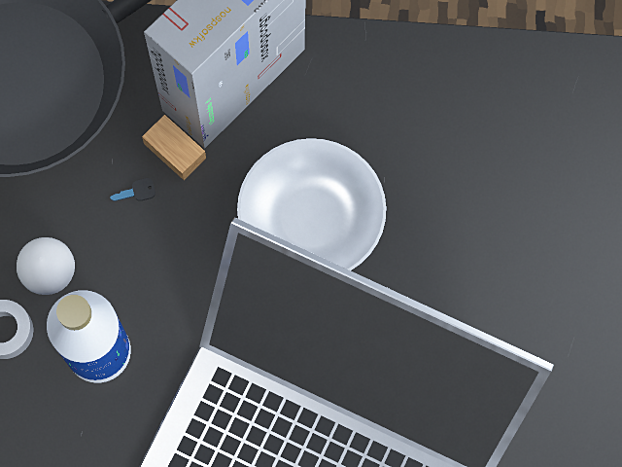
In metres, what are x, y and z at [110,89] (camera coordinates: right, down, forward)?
(-0.210, -0.151, 1.507)

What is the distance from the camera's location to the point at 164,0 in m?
2.473

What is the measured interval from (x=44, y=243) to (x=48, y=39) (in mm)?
247

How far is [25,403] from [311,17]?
50.8 centimetres

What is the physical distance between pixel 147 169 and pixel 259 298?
0.234 metres

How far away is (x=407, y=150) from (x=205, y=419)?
35.4 cm

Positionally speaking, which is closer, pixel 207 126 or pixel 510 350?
pixel 510 350

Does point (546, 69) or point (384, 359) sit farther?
point (546, 69)

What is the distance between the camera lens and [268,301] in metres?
1.352

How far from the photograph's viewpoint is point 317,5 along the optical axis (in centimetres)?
247.4

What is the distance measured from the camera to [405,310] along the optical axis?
1286 mm

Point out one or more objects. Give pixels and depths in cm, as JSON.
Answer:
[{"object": "bottle", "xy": [88, 336], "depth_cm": 130.6}, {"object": "block", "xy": [174, 147], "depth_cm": 148.9}]

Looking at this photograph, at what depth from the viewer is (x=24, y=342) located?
1434mm

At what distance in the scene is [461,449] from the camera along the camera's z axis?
1388mm

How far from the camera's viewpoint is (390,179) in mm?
1506

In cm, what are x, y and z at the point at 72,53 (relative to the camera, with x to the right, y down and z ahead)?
(-25.5, -19.2, 153.7)

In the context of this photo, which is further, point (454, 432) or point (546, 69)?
point (546, 69)

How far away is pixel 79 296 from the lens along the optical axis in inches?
50.59
